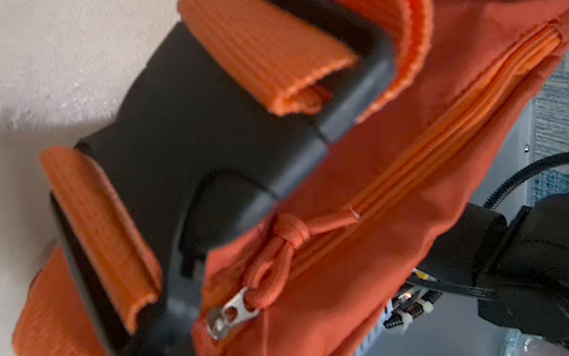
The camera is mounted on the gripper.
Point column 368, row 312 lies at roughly 18.4 centimetres from the camera.
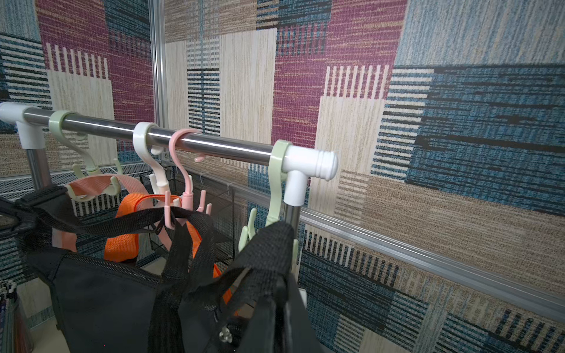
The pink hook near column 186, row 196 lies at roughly 28.2 centimetres from the camera.
